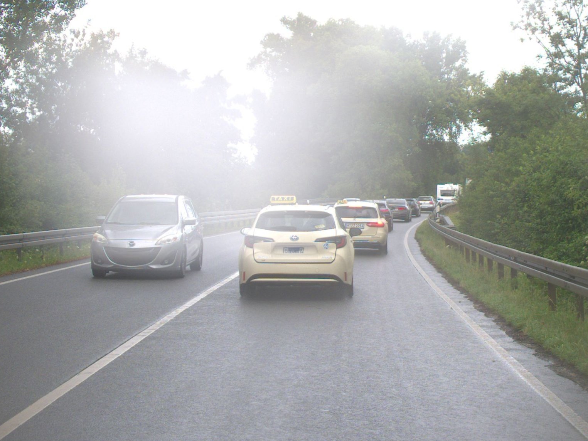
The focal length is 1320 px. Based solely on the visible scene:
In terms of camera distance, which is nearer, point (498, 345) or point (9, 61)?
point (498, 345)

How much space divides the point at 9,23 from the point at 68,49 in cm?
288

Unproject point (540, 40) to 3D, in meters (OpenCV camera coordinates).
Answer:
(9.12, -6.60, 48.61)

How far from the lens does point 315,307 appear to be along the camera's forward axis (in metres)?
18.9

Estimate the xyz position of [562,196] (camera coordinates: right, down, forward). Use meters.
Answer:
(4.73, -0.42, 23.18)

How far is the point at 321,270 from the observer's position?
757 inches

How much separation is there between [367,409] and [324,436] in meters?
1.18

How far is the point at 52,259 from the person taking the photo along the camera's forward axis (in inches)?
1190

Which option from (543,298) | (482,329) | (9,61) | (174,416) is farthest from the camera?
(9,61)

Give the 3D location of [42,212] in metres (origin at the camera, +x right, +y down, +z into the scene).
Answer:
(-6.43, -0.19, 33.96)

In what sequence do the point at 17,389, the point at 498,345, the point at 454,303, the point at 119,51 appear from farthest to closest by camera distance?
the point at 119,51 > the point at 454,303 > the point at 498,345 > the point at 17,389

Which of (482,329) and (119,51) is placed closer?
(482,329)

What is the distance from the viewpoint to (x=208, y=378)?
11.4m

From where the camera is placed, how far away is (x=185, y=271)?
1020 inches

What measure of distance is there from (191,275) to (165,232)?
3.64 feet

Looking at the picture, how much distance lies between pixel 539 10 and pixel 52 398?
41355 millimetres

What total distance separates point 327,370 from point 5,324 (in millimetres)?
5511

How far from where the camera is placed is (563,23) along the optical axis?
48253 millimetres

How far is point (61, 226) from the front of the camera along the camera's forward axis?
3655 cm

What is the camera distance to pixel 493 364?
12.5 m

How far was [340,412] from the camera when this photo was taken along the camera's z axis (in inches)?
379

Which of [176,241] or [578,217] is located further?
[176,241]

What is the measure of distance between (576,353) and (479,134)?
149 ft
